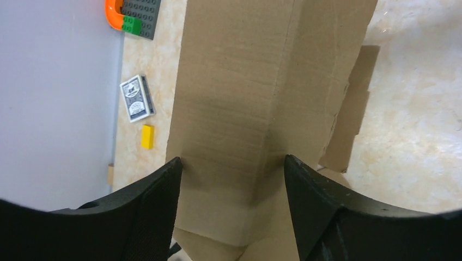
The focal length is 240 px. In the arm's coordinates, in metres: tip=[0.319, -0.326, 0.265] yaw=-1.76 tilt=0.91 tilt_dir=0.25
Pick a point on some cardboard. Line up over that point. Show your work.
Cardboard: at (270, 50)
Where the gripper would land: (234, 161)
Gap right in the picture ≈ 0.029 m
Gap up in the picture ≈ 0.063 m
Picture right, in the arm's axes = (cos(yaw), sin(yaw)) = (cos(-1.76), sin(-1.76)) = (-0.188, -0.982)
Picture up, in the arm's axes = (-sin(yaw), cos(yaw)) = (0.982, -0.188)
Move = gap right × picture right + gap up × picture up = 0.029 × (-0.188, -0.982) + 0.063 × (0.982, -0.188) = (0.056, -0.040) m
Target = tip + move = (0.319, -0.326) + (0.056, -0.040) = (0.375, -0.366) m
Distance to move = √(0.056² + (-0.040)²) = 0.069 m
Lined up to begin with (within 0.02 m)? 0.069 ≥ 0.02, so no
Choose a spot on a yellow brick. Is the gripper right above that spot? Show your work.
Yellow brick: at (148, 129)
Where the gripper would land: (234, 161)
Gap right in the picture ≈ -0.334 m
Gap up in the picture ≈ -0.003 m
Picture right, in the arm's axes = (cos(yaw), sin(yaw)) = (cos(-1.76), sin(-1.76)) = (-0.188, -0.982)
Picture up, in the arm's axes = (-sin(yaw), cos(yaw)) = (0.982, -0.188)
Move = gap right × picture right + gap up × picture up = -0.334 × (-0.188, -0.982) + (-0.003) × (0.982, -0.188) = (0.060, 0.329) m
Target = tip + move = (0.319, -0.326) + (0.060, 0.329) = (0.379, 0.003) m
Distance to move = √(0.060² + 0.329²) = 0.334 m
Lined up (within 0.02 m)? 0.334 ≥ 0.02, so no
